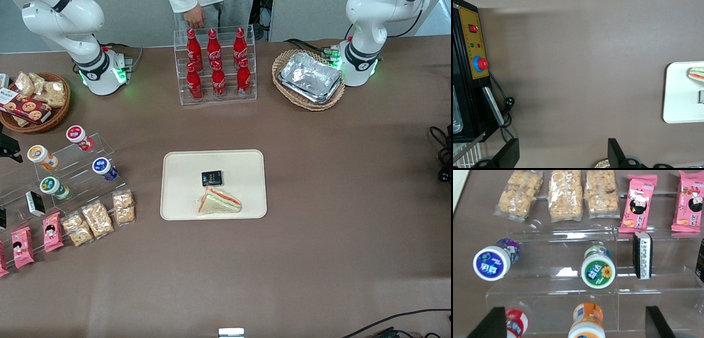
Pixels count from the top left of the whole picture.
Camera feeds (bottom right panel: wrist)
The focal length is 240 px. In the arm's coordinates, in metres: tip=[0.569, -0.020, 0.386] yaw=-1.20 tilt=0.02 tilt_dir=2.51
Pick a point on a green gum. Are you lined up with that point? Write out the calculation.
Green gum: at (598, 269)
Spot straight below the gripper: (592, 226)
Error right in the image ≈ 0.011 m
Error up in the image ≈ -0.046 m
Image right, in the arm's axes = (cos(yaw), sin(yaw)) = (cos(-1.20), sin(-1.20)) = (0.362, -0.932)
Image up, in the arm's axes = (-sin(yaw), cos(yaw)) = (0.932, 0.362)
Move = error right × image right + error up × image up = 0.011 × (0.362, -0.932) + (-0.046) × (0.932, 0.362) = (-0.039, -0.027) m
Goal = tip + move = (0.569, -0.020) + (-0.039, -0.027) = (0.530, -0.047) m
Length of the move = √((-0.039)² + (-0.027)²) = 0.047 m
Lined up (within 0.02 m)? 0.047 ≥ 0.02, so no
